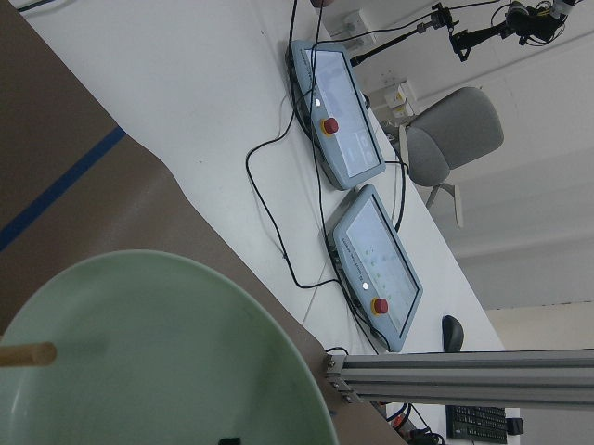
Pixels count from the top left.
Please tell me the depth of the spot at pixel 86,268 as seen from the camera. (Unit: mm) 190
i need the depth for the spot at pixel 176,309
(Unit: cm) 19.5
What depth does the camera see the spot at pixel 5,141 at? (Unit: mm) 314
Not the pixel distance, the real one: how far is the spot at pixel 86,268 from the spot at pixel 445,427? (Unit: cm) 105.3
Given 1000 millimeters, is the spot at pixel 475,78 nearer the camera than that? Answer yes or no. no
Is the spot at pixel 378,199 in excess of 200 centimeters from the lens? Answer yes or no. no
